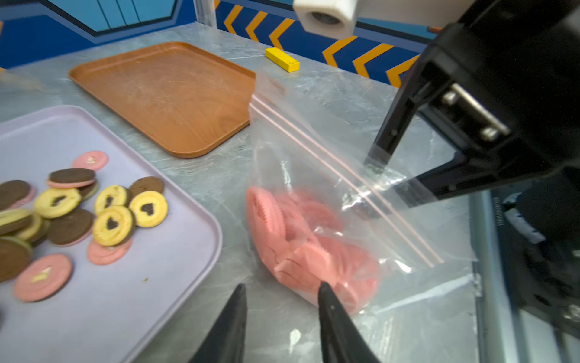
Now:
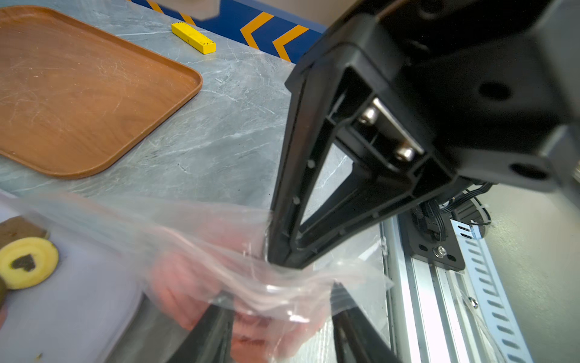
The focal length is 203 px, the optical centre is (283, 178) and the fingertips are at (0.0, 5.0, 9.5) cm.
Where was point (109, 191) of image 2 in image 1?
[205, 171]
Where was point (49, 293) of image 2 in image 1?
[159, 235]
